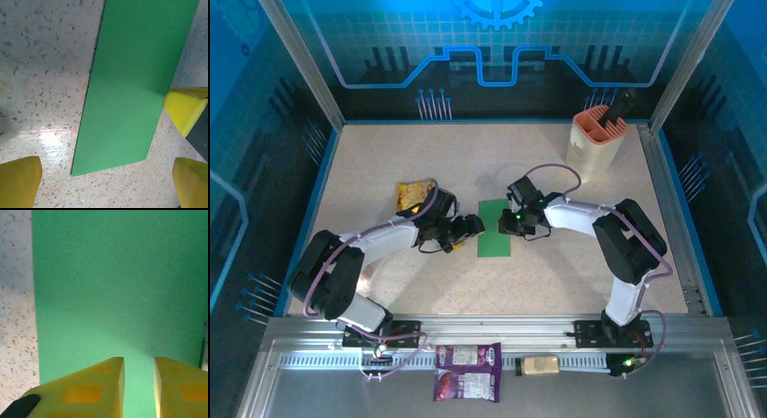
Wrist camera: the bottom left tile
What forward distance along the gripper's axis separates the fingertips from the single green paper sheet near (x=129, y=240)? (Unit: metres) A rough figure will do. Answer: Looks like 0.03 metres.
